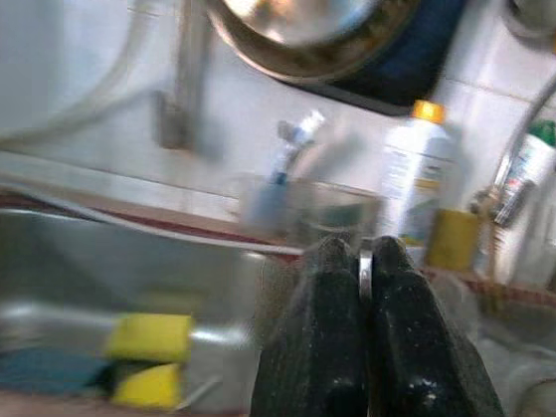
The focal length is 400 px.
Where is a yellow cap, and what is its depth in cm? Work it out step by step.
Location: (425, 109)
Edges: (414, 107), (444, 115)
Size in the image = sqrt((444 - 414)**2 + (115 - 107)**2) = 31 px
Physical size ~ 4.0 cm
Depth = focal length * physical size / size in the image = 400 * 4.0 / 31 = 51.6 cm
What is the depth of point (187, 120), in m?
0.551
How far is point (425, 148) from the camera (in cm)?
49.9
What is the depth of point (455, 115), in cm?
59.5
